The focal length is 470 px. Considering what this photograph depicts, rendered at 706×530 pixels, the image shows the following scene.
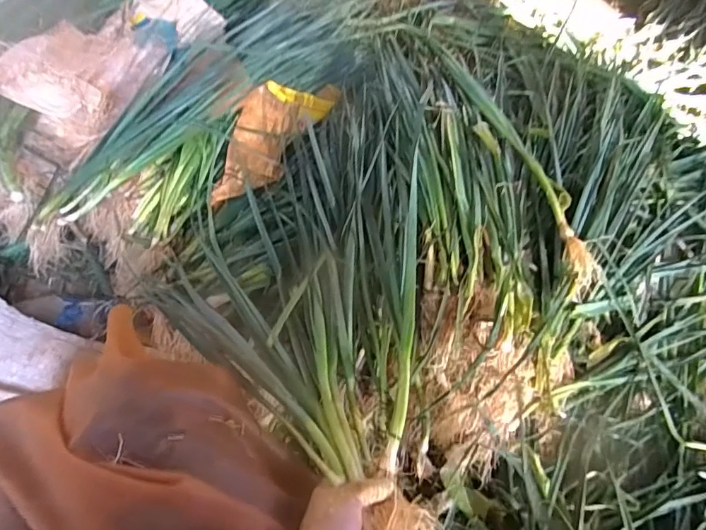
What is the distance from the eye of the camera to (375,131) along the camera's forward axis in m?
0.836

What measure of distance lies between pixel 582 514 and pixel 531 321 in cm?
29.3

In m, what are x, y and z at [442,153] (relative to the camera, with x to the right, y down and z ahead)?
(0.150, -0.187, 0.792)

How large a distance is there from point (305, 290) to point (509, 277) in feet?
0.969

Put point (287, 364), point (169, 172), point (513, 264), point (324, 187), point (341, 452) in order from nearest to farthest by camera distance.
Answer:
1. point (341, 452)
2. point (287, 364)
3. point (513, 264)
4. point (324, 187)
5. point (169, 172)

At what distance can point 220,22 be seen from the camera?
104.3 centimetres

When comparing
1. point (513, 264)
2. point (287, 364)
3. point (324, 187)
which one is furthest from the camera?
point (324, 187)

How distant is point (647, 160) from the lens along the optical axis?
0.923 metres

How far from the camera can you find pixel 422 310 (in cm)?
66.1

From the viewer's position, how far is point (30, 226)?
86.8 centimetres

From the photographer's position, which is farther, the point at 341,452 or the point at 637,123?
the point at 637,123

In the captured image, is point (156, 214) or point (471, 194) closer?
point (471, 194)

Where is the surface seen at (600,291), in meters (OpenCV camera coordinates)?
(0.407, 0.044, 0.779)

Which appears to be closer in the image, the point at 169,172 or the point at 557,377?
the point at 557,377

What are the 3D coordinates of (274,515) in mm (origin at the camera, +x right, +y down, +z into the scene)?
(-73, 232, 437)

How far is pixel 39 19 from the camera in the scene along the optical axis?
83.1 cm

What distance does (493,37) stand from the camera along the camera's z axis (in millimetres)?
1174

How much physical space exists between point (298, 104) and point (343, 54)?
21.7cm

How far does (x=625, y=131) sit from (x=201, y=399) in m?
0.901

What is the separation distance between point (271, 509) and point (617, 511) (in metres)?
0.556

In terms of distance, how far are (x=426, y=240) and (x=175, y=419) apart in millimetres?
428

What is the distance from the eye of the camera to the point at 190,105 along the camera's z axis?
862 mm

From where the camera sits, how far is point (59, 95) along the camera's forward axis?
0.818 meters
